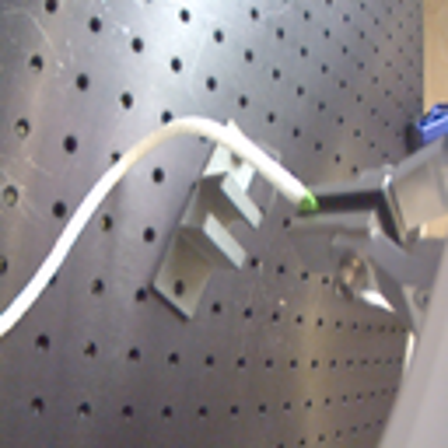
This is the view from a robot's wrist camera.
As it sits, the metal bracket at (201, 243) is 29 mm tall.
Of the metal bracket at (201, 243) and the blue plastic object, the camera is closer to the metal bracket.
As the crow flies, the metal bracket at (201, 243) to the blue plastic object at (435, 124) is 297 mm.
